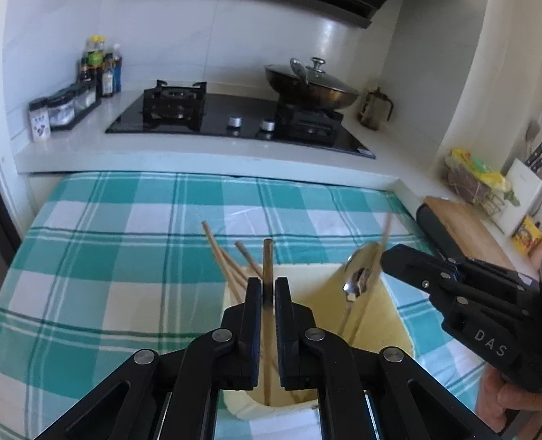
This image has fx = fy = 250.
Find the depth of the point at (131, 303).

28.0 cm

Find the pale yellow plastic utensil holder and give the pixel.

(325, 290)

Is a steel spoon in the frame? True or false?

true

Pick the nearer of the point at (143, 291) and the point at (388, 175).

the point at (143, 291)

